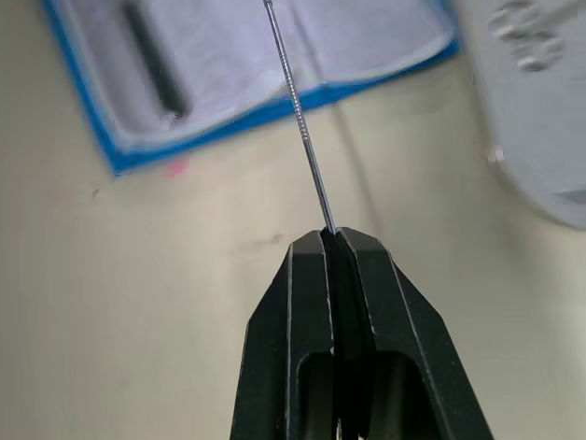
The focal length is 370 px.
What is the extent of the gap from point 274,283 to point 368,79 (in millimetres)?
136

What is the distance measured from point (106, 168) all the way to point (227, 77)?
6.4 centimetres

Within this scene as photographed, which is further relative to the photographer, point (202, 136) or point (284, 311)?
point (202, 136)

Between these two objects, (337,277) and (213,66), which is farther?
(213,66)

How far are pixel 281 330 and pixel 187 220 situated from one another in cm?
10.3

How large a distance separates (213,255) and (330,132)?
76 millimetres

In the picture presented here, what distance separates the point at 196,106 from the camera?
154 mm

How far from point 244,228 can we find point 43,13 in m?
0.127

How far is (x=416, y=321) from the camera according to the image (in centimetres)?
6.1

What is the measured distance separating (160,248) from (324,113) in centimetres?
9.4

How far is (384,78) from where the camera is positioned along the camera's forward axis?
0.176m

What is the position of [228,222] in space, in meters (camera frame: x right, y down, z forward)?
(-0.028, 0.001, 0.156)

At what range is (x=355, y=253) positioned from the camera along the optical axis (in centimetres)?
7.3

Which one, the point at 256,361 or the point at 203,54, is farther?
the point at 203,54

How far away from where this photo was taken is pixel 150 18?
157 millimetres

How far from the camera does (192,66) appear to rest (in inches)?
6.21

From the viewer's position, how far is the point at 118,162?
0.144 m

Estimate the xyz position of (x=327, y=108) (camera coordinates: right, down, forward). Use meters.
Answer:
(0.016, -0.052, 0.169)

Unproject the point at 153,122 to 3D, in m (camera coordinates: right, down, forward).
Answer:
(-0.057, -0.040, 0.149)

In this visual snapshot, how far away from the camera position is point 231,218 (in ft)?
0.513

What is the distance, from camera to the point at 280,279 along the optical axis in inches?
2.75
